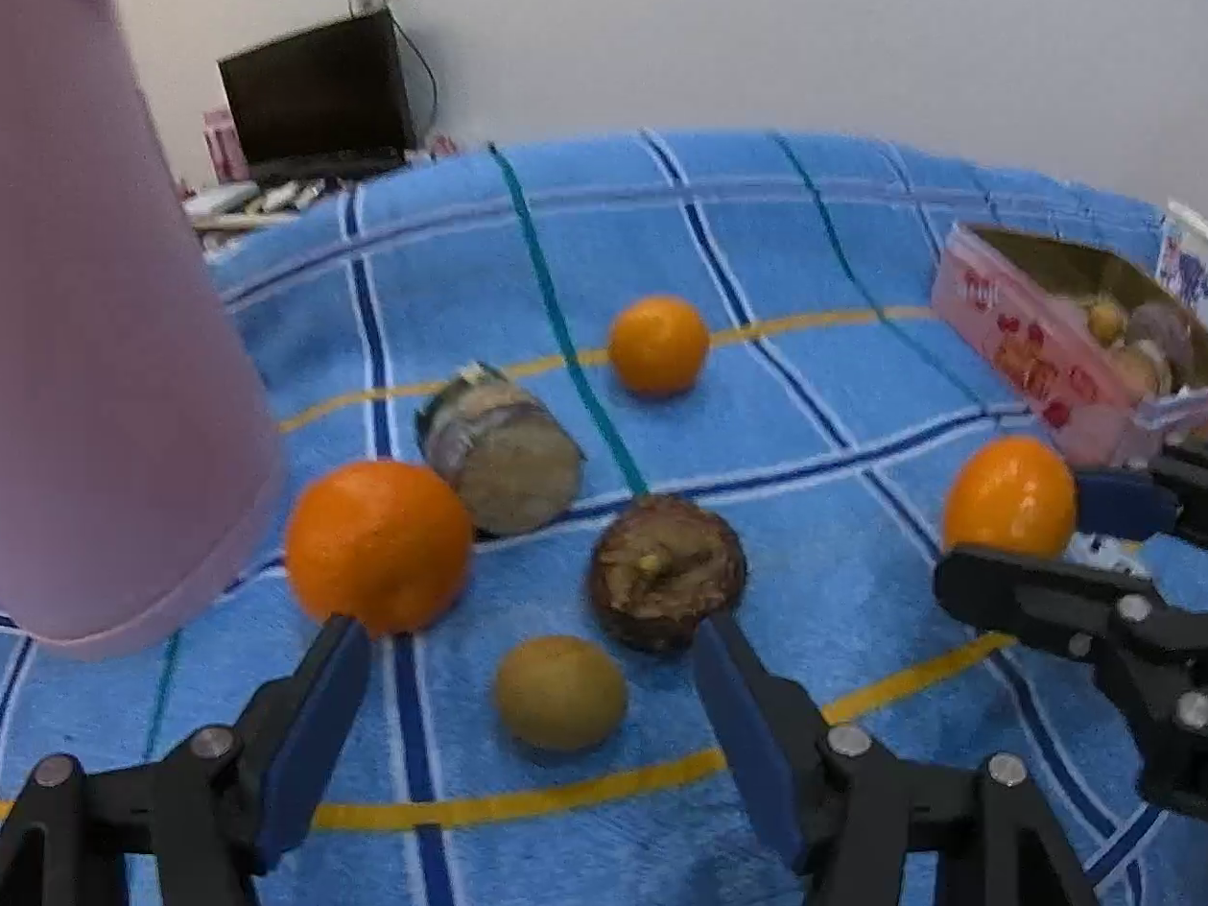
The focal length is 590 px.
Compute the depth of the green-yellow round fruit at <558, 695> in camera coordinates. [meters] Answer in a sentence. The photo places the green-yellow round fruit at <558, 695> at a depth of 0.116 m.
Next, the distance between the green-yellow round fruit at <558, 695> and the tall purple kettle at <116, 366>. [meters] Answer in a sentence. Between the green-yellow round fruit at <558, 695> and the tall purple kettle at <116, 366>, the distance is 0.136 m.
open gripper how much for the green-yellow round fruit at <558, 695> (meters)? Answer in a sentence. Side to side, the width of the green-yellow round fruit at <558, 695> is about 0.029 m.
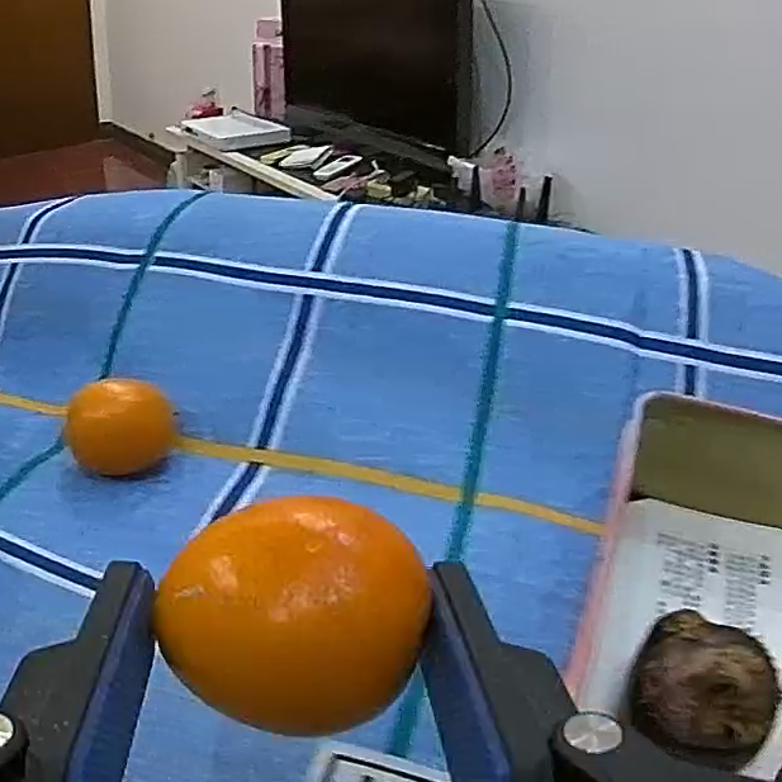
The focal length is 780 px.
Compute the depth of the orange at <288, 610> in camera coordinates. [meters] Answer in a sentence. The photo places the orange at <288, 610> at a depth of 0.098 m.
Next, the distance between the pink tin box at <704, 456> and the orange at <288, 610>. [meters] Answer in a sentence. Between the pink tin box at <704, 456> and the orange at <288, 610>, the distance is 0.200 m.
open gripper how much for the orange at <288, 610> (meters)? Answer in a sentence. Side to side, the width of the orange at <288, 610> is about 0.037 m.
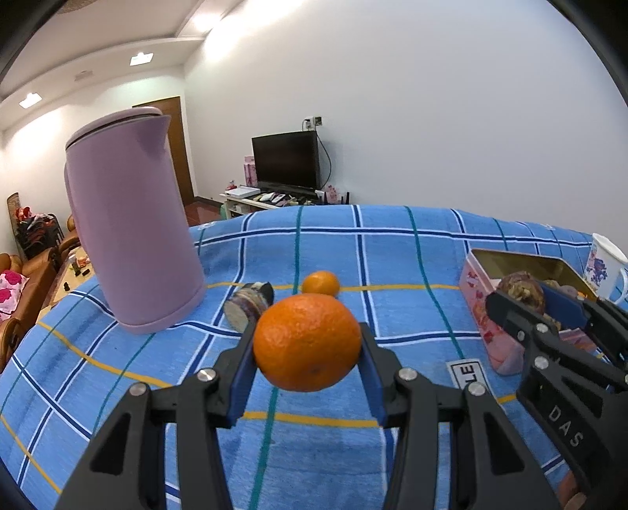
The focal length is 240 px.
Compute the depth of the small orange at <308, 337> in camera coordinates. [meters] Answer in a sentence. The photo places the small orange at <308, 337> at a depth of 0.087 m.
Next, the distance between the small orange at <308, 337> and the blue checked cloth at <297, 450>. [meters] Answer in a sentence. Between the small orange at <308, 337> and the blue checked cloth at <297, 450>, the distance is 0.100 m.
open gripper how much for the small orange at <308, 337> (meters)? Answer in a sentence. Side to side, the width of the small orange at <308, 337> is about 0.045 m.
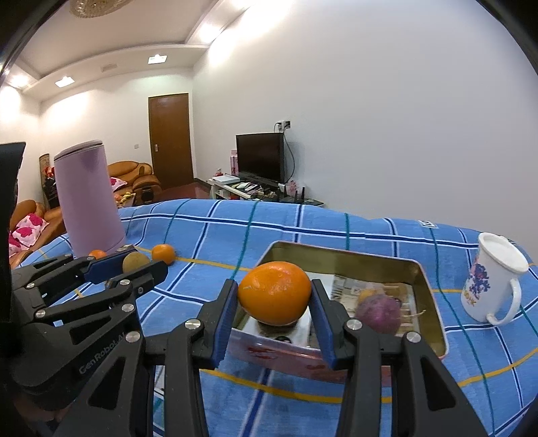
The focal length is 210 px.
Compute the depth of the purple fruit in camera coordinates. [meters] Answer in a sentence. The photo places the purple fruit at a depth of 0.155 m.
Next, the distance between the purple fruit at <378, 311> and the orange at <273, 291>. [meters] Answer in a sentence. Between the purple fruit at <378, 311> and the orange at <273, 291>, the distance is 0.117 m.
